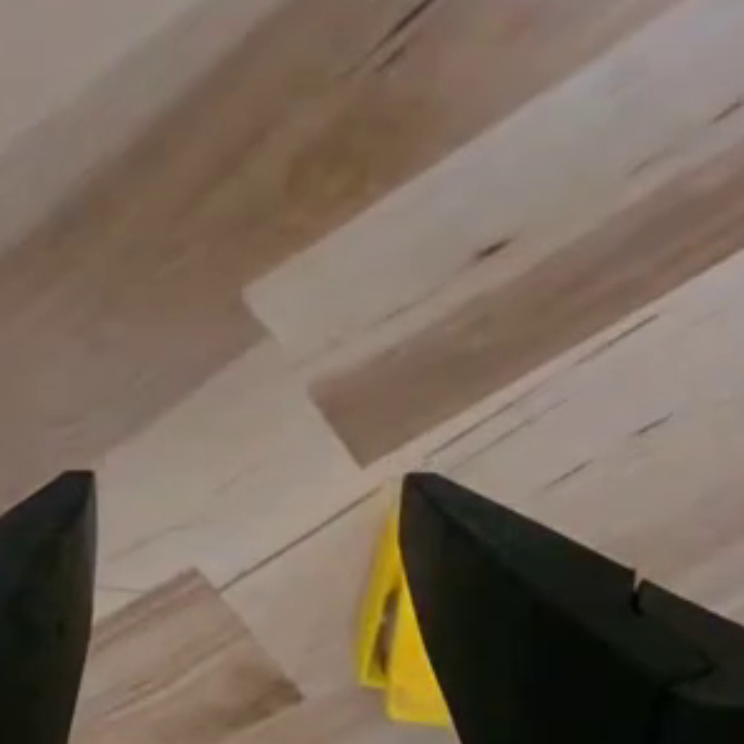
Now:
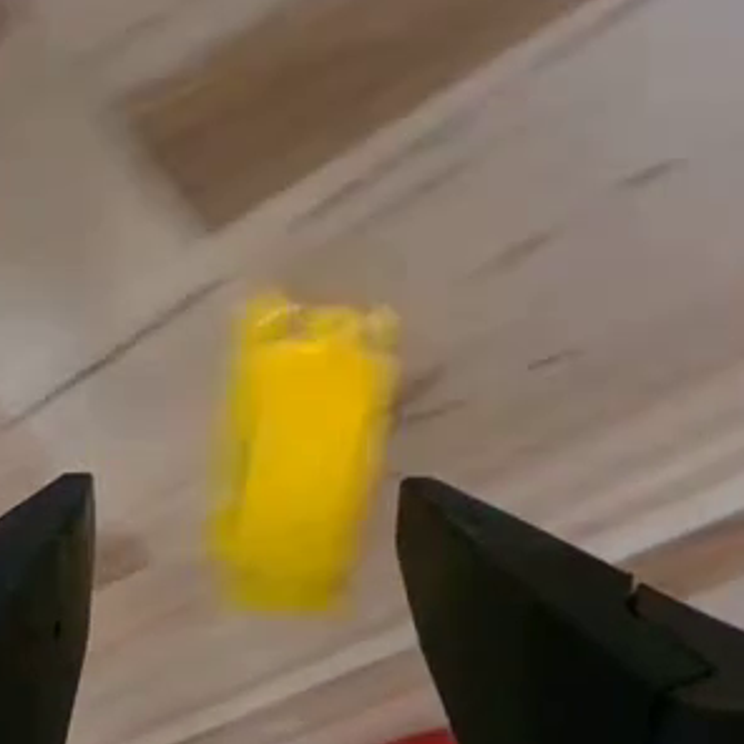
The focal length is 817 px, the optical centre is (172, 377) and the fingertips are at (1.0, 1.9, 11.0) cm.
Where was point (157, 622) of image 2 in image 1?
out of view
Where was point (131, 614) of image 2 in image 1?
[285, 740]
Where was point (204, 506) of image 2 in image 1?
[349, 656]
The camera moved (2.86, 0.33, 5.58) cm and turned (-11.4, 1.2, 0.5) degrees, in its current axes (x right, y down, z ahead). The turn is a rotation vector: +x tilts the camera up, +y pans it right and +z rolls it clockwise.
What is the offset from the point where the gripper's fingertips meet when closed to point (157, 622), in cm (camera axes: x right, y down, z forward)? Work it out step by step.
Match in image 1: out of view, so can't triangulate
Depth ≈ 14.2 cm
Right of the camera = (x - centre x) * depth / focal length = (157 - 172) * 14.2 / 817 = -0.3 cm
Down from the camera = (y - centre y) * depth / focal length = (622 - 377) * 14.2 / 817 = 4.3 cm
From the fingertips = (right, down, depth) - fingertips = (-0.3, 4.3, 14.2) - (1.0, 1.9, 11.0) = (-1.3, 2.4, 3.2) cm
Between the fingers? no
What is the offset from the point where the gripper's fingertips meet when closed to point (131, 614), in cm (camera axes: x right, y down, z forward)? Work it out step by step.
Match in image 1: (285, 740)
Lens distortion: small
With the camera's turn undone = (285, 740) rotated by (11.4, -1.2, -0.5) degrees = (263, 557)
Shift in x = 263 - 131 = 132 px
Pixels from centre = 263 - 172 = 91 px
Depth = (focal length * move right - pixels from centre * move ahead) / shift = (817 * 2.86 - 91 * 5.58) / 132 = (2336.62 - 507.78) / 132 = 1828.84 / 132 = 13.9 cm
Right of the camera = (x - centre x) * depth / focal length = (131 - 172) * 13.9 / 817 = -0.7 cm
Down from the camera = (y - centre y) * depth / focal length = (614 - 377) * 13.9 / 817 = 4.0 cm
From the fingertips = (right, down, depth) - fingertips = (-0.7, 4.0, 13.9) - (1.0, 1.9, 11.0) = (-1.7, 2.1, 2.9) cm
Between the fingers? no
